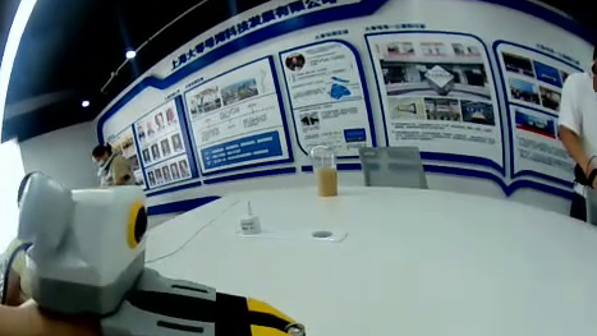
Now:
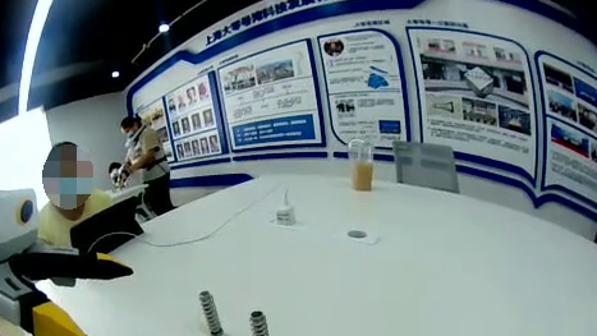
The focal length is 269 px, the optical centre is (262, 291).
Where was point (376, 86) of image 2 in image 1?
[339, 96]
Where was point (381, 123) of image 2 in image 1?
[346, 132]
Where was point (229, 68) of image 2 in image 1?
[195, 91]
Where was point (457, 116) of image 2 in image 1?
[420, 117]
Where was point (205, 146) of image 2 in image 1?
[175, 171]
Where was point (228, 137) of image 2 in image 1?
[197, 160]
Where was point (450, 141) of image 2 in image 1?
[416, 142]
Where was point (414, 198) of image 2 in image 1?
[381, 197]
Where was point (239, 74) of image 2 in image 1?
[205, 97]
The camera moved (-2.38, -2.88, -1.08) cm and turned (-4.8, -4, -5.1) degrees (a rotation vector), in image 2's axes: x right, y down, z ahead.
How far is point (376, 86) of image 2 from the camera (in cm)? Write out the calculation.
Match in image 1: (339, 96)
Lens distortion: too large to triangulate
Estimated depth ≈ 146.6 cm
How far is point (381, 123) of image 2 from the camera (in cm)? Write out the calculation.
Match in image 1: (346, 132)
Lens distortion: too large to triangulate
Estimated depth ≈ 163.6 cm
